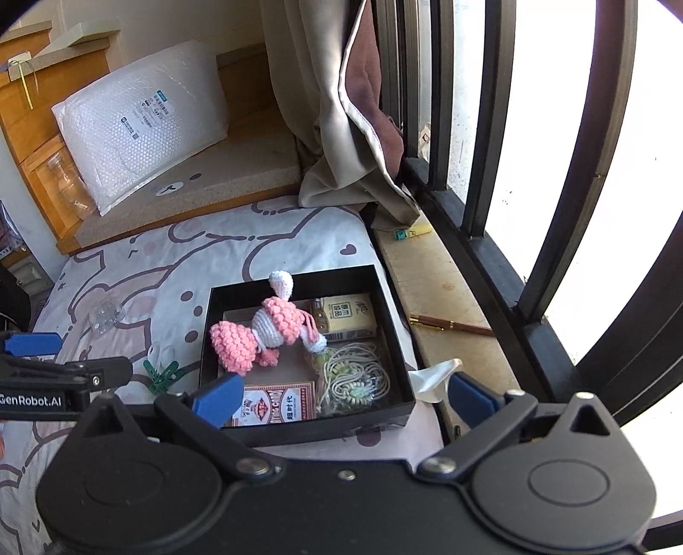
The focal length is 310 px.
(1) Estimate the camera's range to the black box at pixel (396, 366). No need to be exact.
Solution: 314 mm
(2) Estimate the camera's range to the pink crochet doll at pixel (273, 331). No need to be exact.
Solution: 325 mm
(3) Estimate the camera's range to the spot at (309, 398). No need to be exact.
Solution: 312 mm
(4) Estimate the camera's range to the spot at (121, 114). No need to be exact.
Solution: 498 mm
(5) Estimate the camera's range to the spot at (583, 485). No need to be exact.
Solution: 40 mm
